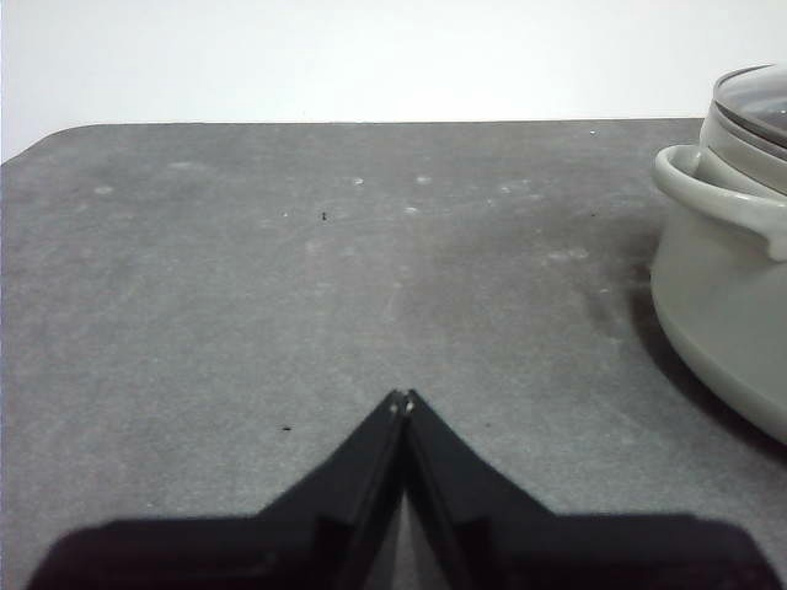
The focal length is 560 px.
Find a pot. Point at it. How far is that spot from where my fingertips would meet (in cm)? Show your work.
Where the fingertips would meet: at (402, 408), depth ~ 13.3 cm
Pot: at (726, 258), depth ~ 25.3 cm
Forward = object depth - fingertip depth = 25.3 - 13.3 = 12.0 cm
Right of the fingertips ~ 14.6 cm
Down from the fingertips ~ -4.4 cm
Straight-line distance = sqrt(forward**2 + right**2 + down**2) = sqrt(12.0**2 + 14.6**2 + (-4.4)**2) = 19.4 cm
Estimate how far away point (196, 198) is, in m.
0.52
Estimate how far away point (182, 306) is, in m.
0.37
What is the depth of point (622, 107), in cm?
73.6
